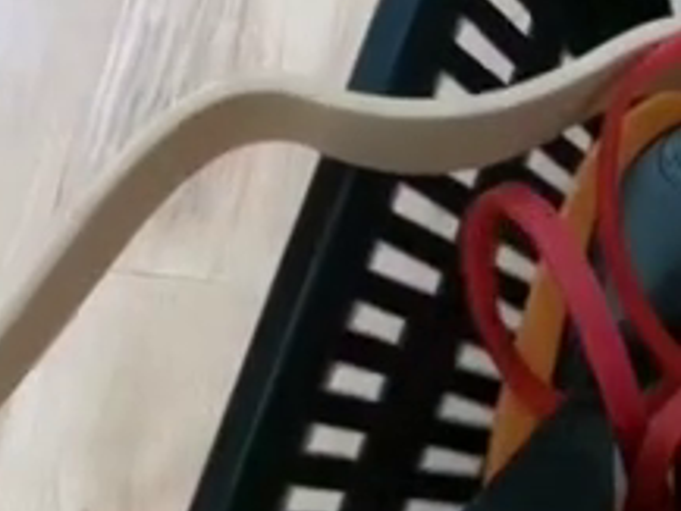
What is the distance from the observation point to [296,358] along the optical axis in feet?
0.338

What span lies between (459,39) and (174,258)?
7.3 cm

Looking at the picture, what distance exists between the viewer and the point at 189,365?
0.169 metres

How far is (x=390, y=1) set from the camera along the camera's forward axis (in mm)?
105

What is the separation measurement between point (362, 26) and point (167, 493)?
0.263 feet

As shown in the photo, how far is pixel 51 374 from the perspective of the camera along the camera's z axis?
181 mm

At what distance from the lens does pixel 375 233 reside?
108mm

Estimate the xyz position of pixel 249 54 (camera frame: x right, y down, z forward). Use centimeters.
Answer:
(-1.5, -3.4, 17.8)

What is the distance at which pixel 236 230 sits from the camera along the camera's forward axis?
0.171 metres

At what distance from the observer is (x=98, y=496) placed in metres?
0.171

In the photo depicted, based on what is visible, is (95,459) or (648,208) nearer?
(648,208)

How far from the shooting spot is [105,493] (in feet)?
0.558

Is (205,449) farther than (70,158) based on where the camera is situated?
No

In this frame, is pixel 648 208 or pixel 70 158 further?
pixel 70 158

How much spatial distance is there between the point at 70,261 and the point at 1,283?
105 millimetres

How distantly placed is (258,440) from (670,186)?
6.9cm

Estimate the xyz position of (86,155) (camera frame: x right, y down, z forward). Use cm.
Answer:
(-4.3, -1.8, 18.9)
